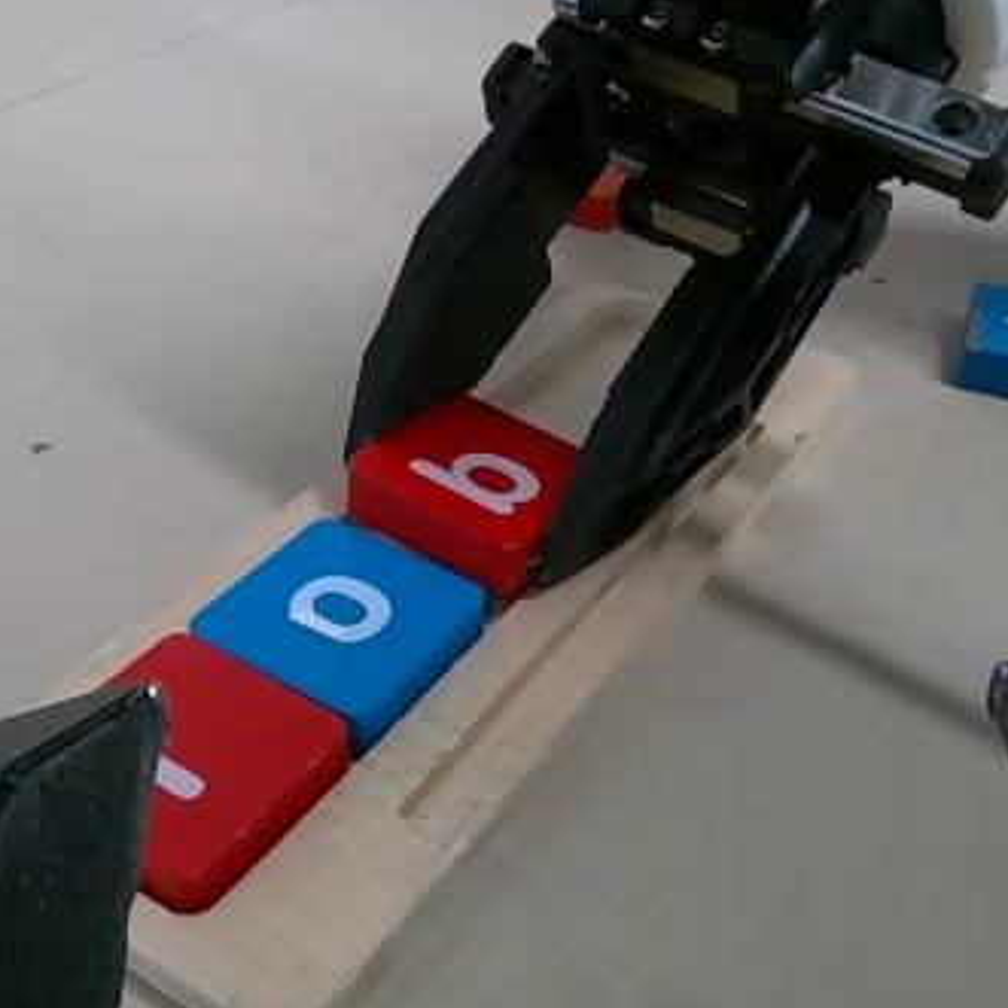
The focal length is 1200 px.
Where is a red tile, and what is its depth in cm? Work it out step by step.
Position in the image: (461, 482)
Edges: (379, 442), (546, 525)
Size in pixels = sqrt((546 - 379)^2 + (525 - 442)^2) = 186 px
Real size: about 3.1 cm
Distance from the camera = focal length * real size / size in pixels = 1200 * 3.1 / 186 = 20.0 cm
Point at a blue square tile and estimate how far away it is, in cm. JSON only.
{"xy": [345, 616], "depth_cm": 17.4}
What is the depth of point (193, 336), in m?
0.25
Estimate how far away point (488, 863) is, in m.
0.15
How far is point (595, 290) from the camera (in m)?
0.27
